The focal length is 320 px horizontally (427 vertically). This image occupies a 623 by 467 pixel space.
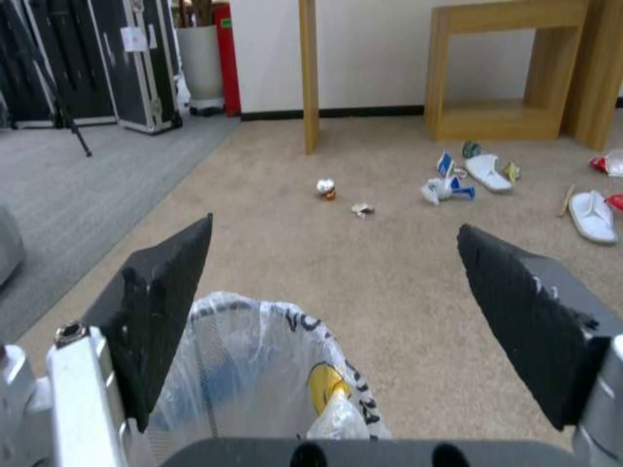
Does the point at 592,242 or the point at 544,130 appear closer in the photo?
the point at 592,242

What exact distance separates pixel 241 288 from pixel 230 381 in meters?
0.461

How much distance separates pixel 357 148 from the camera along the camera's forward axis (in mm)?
1613

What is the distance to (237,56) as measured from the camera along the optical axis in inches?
81.32

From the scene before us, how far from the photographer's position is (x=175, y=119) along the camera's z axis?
7.139 ft

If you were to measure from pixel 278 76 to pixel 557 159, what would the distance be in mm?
1550

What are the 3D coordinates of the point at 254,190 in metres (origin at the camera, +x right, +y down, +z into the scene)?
(-0.236, -0.144, 1.311)

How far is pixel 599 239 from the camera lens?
0.868 metres

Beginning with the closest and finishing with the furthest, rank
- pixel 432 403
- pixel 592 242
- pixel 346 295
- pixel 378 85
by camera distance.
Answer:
1. pixel 432 403
2. pixel 346 295
3. pixel 592 242
4. pixel 378 85

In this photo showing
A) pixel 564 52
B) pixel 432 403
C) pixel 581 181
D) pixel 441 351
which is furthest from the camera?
pixel 564 52

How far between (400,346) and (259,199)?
752 mm

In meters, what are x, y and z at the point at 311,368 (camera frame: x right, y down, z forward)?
(-0.001, 0.104, 0.337)

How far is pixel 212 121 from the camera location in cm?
226.9

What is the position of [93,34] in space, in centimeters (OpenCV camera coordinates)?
(-147.3, -102.5, 210.8)

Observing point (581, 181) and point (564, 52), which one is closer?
point (581, 181)

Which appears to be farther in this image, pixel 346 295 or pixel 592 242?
pixel 592 242

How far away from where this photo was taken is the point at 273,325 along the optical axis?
36.8cm

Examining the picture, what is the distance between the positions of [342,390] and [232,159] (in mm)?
1468

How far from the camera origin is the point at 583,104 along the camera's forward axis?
149.9 centimetres

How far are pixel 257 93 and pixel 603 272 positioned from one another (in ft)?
6.201

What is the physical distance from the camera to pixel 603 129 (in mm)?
1381

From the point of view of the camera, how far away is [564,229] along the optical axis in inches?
37.16

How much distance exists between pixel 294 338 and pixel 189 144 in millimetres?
1761
